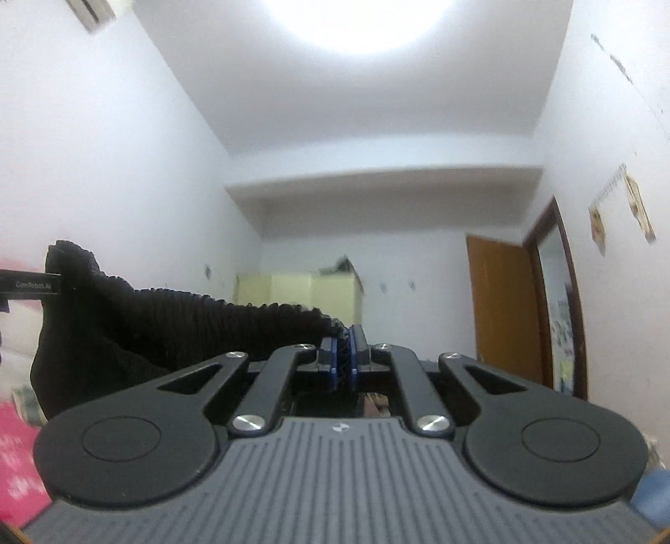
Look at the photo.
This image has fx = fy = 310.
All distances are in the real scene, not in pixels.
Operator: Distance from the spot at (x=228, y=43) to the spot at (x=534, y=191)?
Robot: About 2.8 m, straight-line.
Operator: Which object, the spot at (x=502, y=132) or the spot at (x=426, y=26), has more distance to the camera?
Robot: The spot at (x=502, y=132).
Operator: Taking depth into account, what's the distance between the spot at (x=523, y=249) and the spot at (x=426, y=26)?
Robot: Just about 2.2 m.
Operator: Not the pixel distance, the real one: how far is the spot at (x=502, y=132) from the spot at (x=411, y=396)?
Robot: They're about 2.8 m apart.
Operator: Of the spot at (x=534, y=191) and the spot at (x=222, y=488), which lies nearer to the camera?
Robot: The spot at (x=222, y=488) is nearer the lens.
